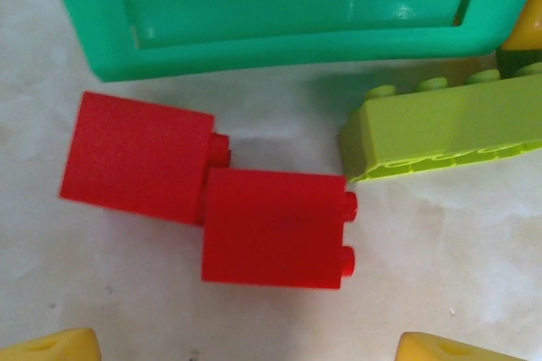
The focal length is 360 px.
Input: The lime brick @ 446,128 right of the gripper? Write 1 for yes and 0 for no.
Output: 1
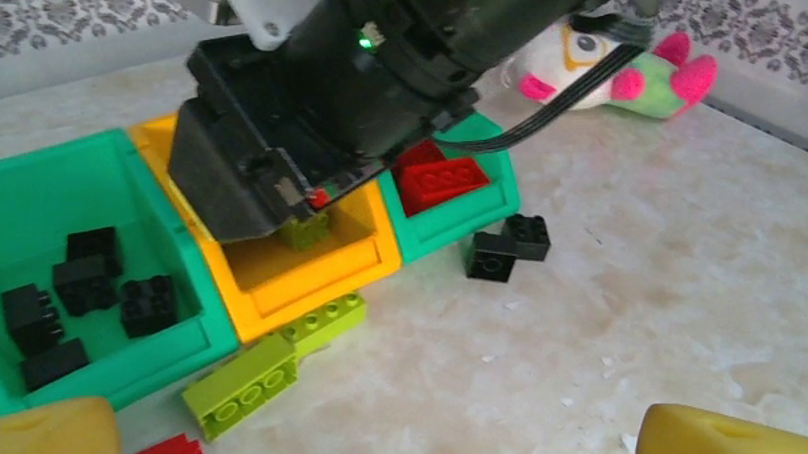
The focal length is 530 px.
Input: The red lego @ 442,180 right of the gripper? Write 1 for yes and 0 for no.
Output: 1
